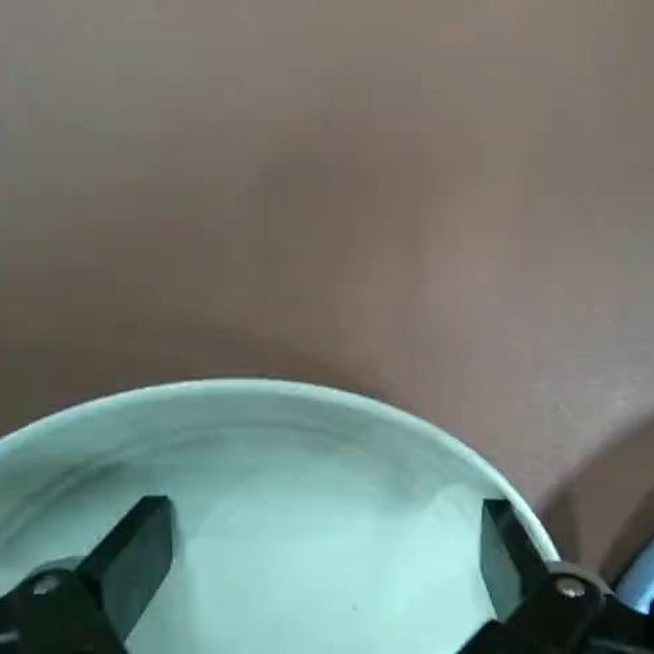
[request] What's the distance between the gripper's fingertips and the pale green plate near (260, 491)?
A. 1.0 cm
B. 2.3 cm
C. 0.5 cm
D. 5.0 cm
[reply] B
